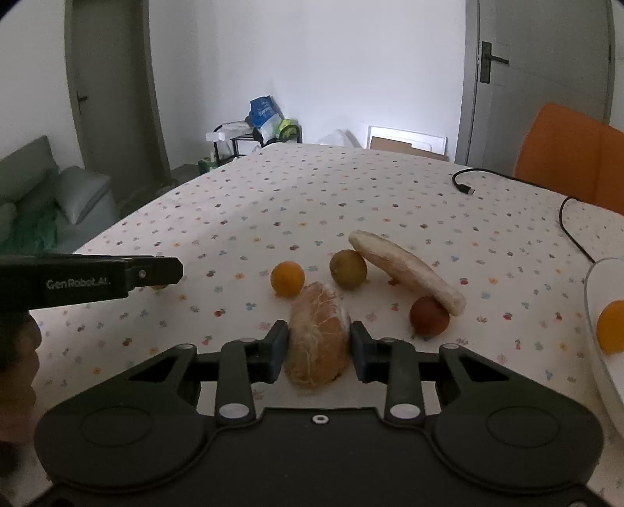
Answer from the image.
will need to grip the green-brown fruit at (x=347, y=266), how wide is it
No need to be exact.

25 millimetres.

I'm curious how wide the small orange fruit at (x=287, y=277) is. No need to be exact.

24 millimetres.

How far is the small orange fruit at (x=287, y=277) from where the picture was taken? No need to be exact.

196 millimetres.

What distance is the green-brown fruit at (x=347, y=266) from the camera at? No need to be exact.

196 millimetres.

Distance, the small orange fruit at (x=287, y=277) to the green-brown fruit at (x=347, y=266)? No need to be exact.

41 millimetres.

